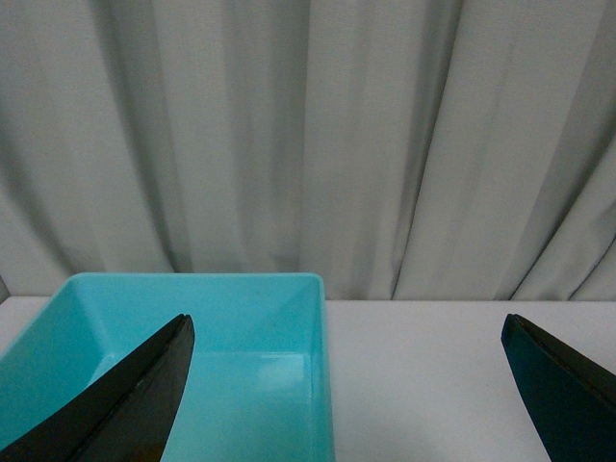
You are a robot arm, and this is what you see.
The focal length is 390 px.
At what distance from the camera does pixel (458,66) appear?
A. 328 millimetres
B. 102 millimetres
C. 586 millimetres
D. 183 millimetres
A. 328 millimetres
I'd like the distance from the camera to pixel (36,153).
A. 386 millimetres
B. 650 millimetres
C. 229 millimetres
D. 1097 millimetres
A. 386 millimetres
Which of these two is further from the camera: pixel (98,406), pixel (38,323)?
A. pixel (38,323)
B. pixel (98,406)
A. pixel (38,323)
Need to know the nearer one: pixel (113,183) or pixel (163,411).
A. pixel (163,411)
B. pixel (113,183)
A. pixel (163,411)
Depth reading at pixel (395,340)?
A. 3950 millimetres
B. 922 millimetres
C. 446 millimetres
D. 1908 millimetres
C. 446 millimetres
From pixel (38,323), how far is pixel (163,411)?
A. 476 millimetres
B. 303 millimetres
C. 193 millimetres
B. 303 millimetres
Could you tell me how far apart pixel (98,406) and pixel (395,340) really are?
A. 207 millimetres
B. 52 millimetres
C. 104 millimetres
D. 413 millimetres
D. 413 millimetres
